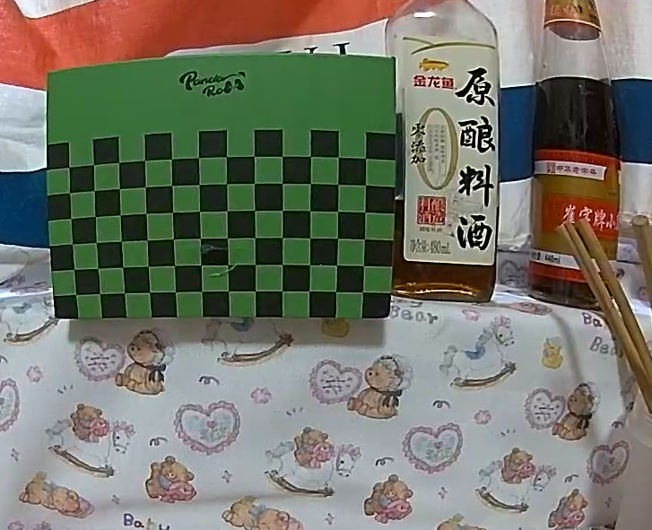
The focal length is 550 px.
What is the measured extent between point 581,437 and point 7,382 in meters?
0.355

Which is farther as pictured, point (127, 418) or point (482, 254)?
point (482, 254)

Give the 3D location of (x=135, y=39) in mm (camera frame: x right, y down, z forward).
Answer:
(-116, -151, 323)

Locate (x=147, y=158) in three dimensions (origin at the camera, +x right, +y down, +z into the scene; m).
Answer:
(-0.083, -0.054, 0.253)

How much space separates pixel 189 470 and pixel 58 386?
0.295 feet

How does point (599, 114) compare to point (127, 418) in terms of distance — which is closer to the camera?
point (127, 418)

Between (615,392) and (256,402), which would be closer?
(256,402)

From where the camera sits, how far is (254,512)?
0.302 metres

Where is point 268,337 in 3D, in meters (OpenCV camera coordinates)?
(-0.030, 0.038, 0.289)

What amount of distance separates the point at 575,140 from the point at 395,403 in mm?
205

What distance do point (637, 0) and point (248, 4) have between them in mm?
286

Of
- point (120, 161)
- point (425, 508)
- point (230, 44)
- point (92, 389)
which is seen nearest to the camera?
point (120, 161)

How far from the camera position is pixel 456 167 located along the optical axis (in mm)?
319

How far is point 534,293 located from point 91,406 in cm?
29.2

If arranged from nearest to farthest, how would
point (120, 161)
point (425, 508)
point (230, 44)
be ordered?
point (120, 161) < point (425, 508) < point (230, 44)

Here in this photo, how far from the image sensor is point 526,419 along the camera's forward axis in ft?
1.013

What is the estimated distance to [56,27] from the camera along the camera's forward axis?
0.309 metres

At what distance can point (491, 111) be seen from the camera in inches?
12.51

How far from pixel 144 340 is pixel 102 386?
0.038 meters

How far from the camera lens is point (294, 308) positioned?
27.0 cm

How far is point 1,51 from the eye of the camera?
29.2 centimetres

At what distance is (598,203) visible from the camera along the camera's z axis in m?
0.326

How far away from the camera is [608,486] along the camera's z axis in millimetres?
318
